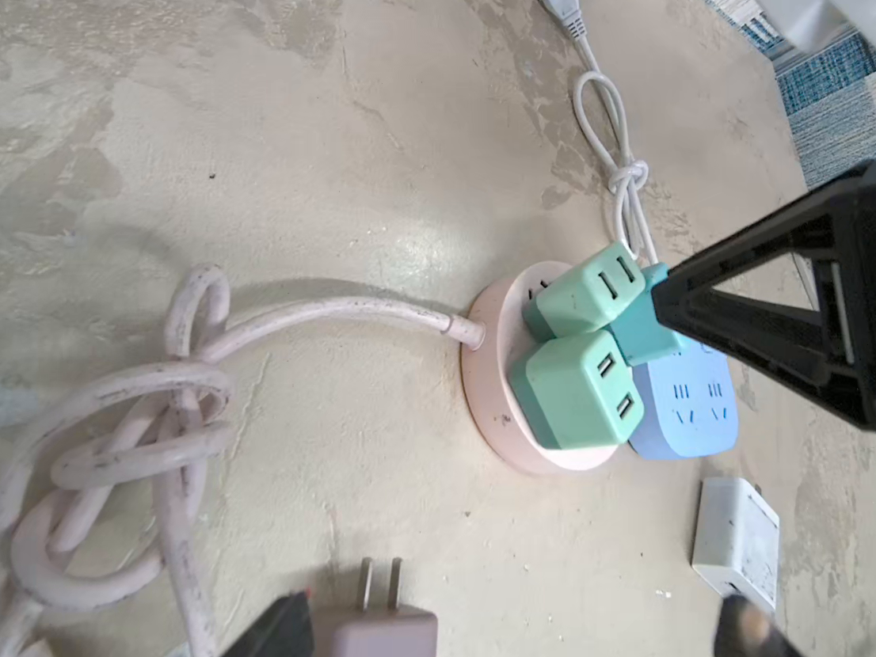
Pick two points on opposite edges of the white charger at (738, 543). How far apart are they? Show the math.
Physical span ≈ 5.8 cm
Opposite edges: (693, 538), (778, 549)
Apparent span = √((778 - 693)² + (549 - 538)²) = 86 px
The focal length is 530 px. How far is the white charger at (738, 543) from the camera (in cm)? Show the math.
Depth = focal length × physical span / apparent span = 530 × 5.8 / 86 = 35.7 cm
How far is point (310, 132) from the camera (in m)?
0.25
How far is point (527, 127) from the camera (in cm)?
35.5
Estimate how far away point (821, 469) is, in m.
0.51
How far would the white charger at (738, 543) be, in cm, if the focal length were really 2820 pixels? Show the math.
Depth = focal length × physical span / apparent span = 2820 × 5.8 / 86 = 190.2 cm
